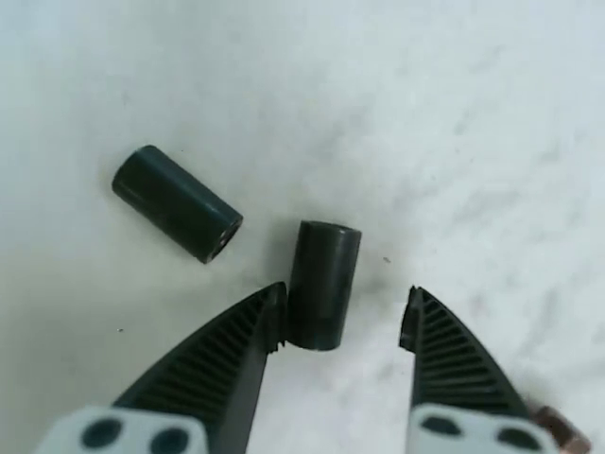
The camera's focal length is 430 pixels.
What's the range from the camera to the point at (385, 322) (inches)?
Close to 5.3 inches.
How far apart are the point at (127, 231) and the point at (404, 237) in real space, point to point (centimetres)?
Best guess: 8.6 centimetres.
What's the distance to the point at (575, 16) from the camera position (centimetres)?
About 12.4 centimetres.
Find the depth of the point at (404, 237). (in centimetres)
Somewhere near 13.1 centimetres.
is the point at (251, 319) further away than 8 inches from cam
Nope
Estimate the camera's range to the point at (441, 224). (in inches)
Roughly 5.1 inches from the viewpoint.
